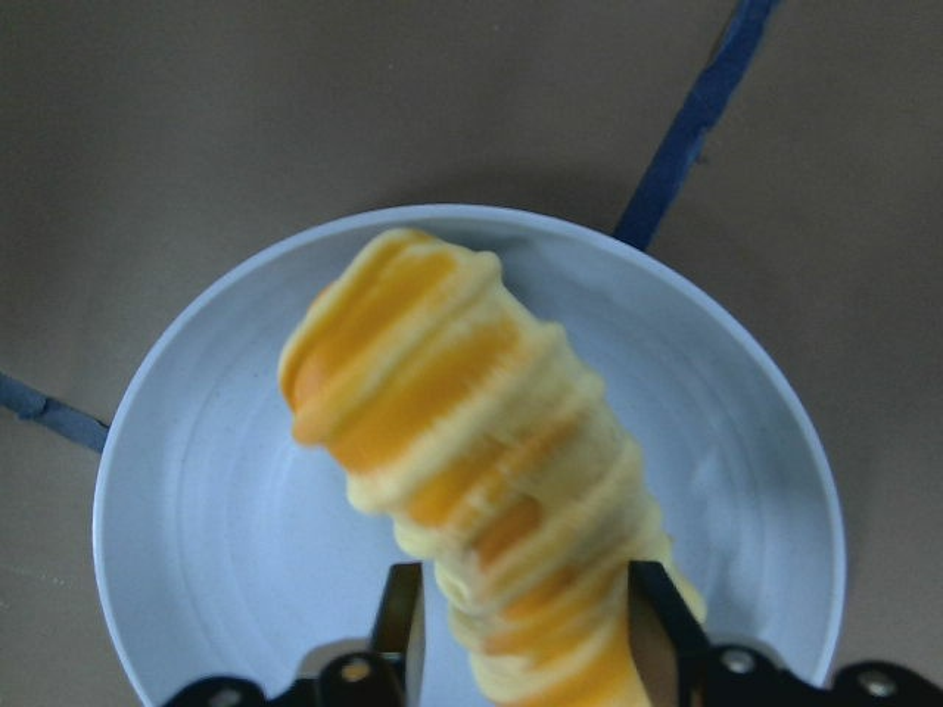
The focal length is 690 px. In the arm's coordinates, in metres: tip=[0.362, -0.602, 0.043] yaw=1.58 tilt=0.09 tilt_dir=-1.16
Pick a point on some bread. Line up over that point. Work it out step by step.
Bread: at (469, 427)
Going straight down, the gripper lands at: (524, 600)
Error right in the picture ≈ -0.012 m
Error up in the picture ≈ 0.043 m
Picture right, in the arm's axes = (cos(yaw), sin(yaw)) = (cos(1.58), sin(1.58)) = (-0.009, 1.000)
Picture up, in the arm's axes = (-sin(yaw), cos(yaw)) = (-1.000, -0.009)
Move = error right × picture right + error up × picture up = -0.012 × (-0.009, 1.000) + 0.043 × (-1.000, -0.009) = (-0.043, -0.012) m
Target = tip + move = (0.362, -0.602) + (-0.043, -0.012) = (0.319, -0.614) m
Distance to move = √((-0.043)² + (-0.012)²) = 0.045 m
Already lined up (within 0.02 m)? 0.045 ≥ 0.02, so no
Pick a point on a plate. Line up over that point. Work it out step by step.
Plate: at (237, 563)
Going straight down, the gripper lands at: (524, 600)
Error right in the picture ≈ -0.086 m
Error up in the picture ≈ -0.010 m, ignoring height (the point only appears above the landing spot because of the viewpoint)
Picture right, in the arm's axes = (cos(yaw), sin(yaw)) = (cos(1.58), sin(1.58)) = (-0.009, 1.000)
Picture up, in the arm's axes = (-sin(yaw), cos(yaw)) = (-1.000, -0.009)
Move = error right × picture right + error up × picture up = -0.086 × (-0.009, 1.000) + (-0.010) × (-1.000, -0.009) = (0.011, -0.086) m
Target = tip + move = (0.362, -0.602) + (0.011, -0.086) = (0.373, -0.688) m
Distance to move = √(0.011² + (-0.086)²) = 0.087 m
Already lined up (within 0.02 m)? 0.087 ≥ 0.02, so no
